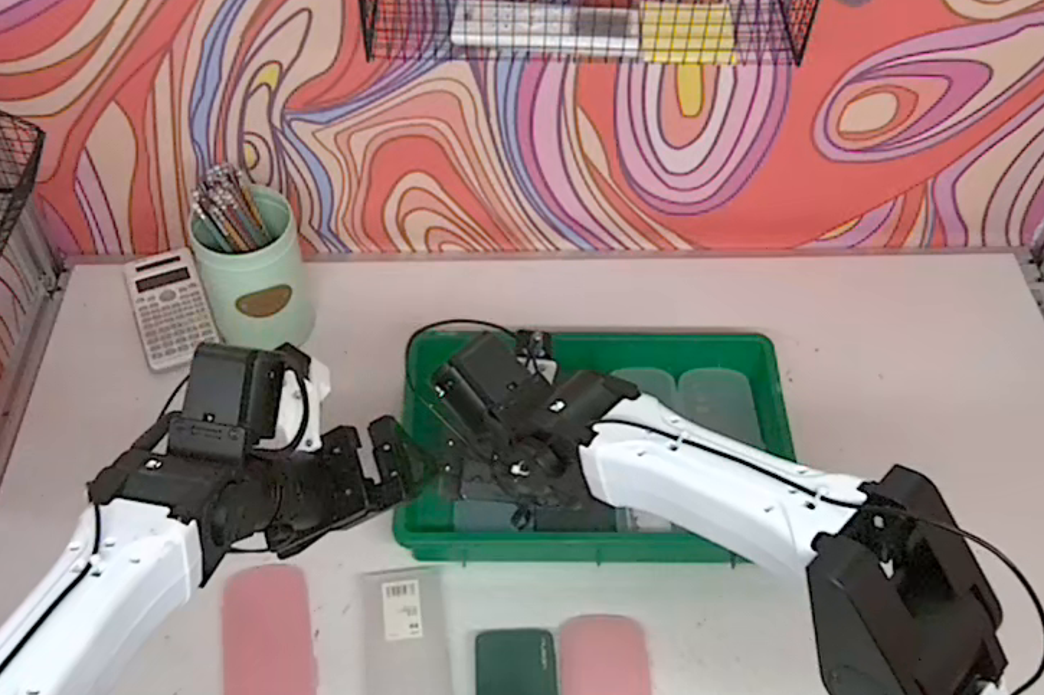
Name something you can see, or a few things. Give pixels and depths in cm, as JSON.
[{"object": "clear rectangular pencil case", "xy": [414, 622], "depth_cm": 91.9}, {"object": "pencils in cup", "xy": [226, 202], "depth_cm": 104.1}, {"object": "clear box in back basket", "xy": [581, 28], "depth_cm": 83.7}, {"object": "yellow box in back basket", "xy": [707, 33], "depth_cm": 93.8}]
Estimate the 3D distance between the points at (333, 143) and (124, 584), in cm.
70.8
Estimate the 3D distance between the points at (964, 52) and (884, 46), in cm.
8.2
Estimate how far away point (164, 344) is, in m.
1.13
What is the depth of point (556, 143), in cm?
115.7
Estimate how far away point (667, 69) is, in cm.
109.1
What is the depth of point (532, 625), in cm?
93.8
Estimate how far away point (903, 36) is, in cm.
107.0
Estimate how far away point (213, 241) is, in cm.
106.1
